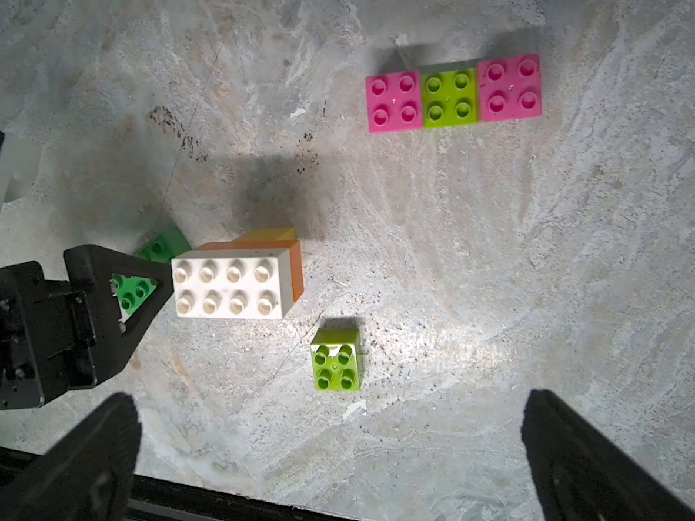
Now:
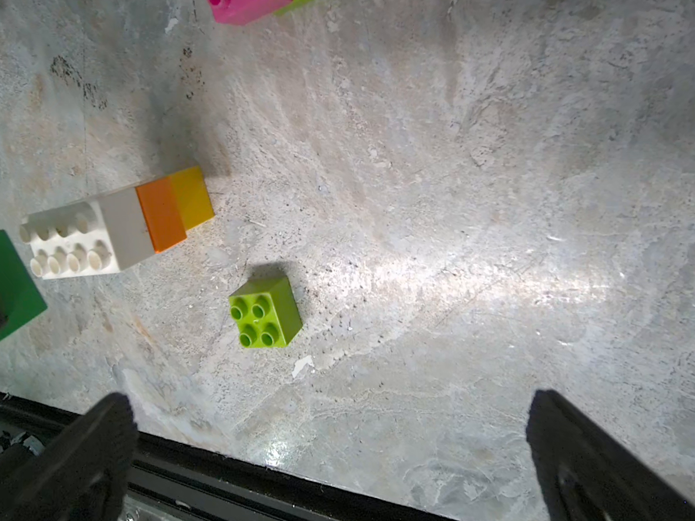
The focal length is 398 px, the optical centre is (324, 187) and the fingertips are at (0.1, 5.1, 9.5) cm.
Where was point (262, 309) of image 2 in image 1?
[347, 357]
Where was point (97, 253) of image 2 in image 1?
[268, 301]
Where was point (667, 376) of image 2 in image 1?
[637, 421]
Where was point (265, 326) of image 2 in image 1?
[343, 372]
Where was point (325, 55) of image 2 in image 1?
[432, 168]
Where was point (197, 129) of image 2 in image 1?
[300, 197]
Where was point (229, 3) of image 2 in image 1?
[386, 124]
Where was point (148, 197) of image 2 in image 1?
[293, 255]
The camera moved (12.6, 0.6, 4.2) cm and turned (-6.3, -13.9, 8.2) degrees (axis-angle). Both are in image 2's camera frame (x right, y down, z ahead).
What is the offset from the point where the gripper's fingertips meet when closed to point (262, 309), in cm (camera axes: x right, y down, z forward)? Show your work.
Same point in image 1: (347, 357)
Lens distortion: small
Corrected for the turn = (347, 357) rotated by (6.3, 13.9, -8.2) degrees = (466, 303)
Disparity in x = 466 - 262 = 204 px
Pixels from centre = 466 - 324 = 142 px
Depth = (focal length * move right - pixels from centre * move ahead) / disparity = (398 * 12.6 - 142 * 4.2) / 204 = (5014.8 - 596.4) / 204 = 4418.4 / 204 = 21.7 cm
Right of the camera: about -3.4 cm
Down from the camera: about 6.2 cm
From the fingertips = (right, down, depth) - fingertips = (-3.4, 6.2, 21.7) - (0.1, 5.1, 9.5) = (-3.5, 1.1, 12.2) cm
Would the fingertips close on that exact spot? no
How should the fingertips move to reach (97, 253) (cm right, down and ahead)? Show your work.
Same point in image 1: (268, 301)
Lens distortion: small
Corrected for the turn = (268, 301) rotated by (6.3, 13.9, -8.2) degrees = (378, 255)
Disparity in x = 378 - 97 = 281 px
Pixels from centre = 378 - 324 = 54 px
Depth = (focal length * move right - pixels from centre * move ahead) / disparity = (398 * 12.6 - 54 * 4.2) / 281 = (5014.8 - 226.8) / 281 = 4788 / 281 = 17.0 cm
Right of the camera: about -9.7 cm
Down from the camera: about 2.6 cm
From the fingertips = (right, down, depth) - fingertips = (-9.7, 2.6, 17.0) - (0.1, 5.1, 9.5) = (-9.8, -2.5, 7.5) cm
Would the fingertips close on that exact spot? no
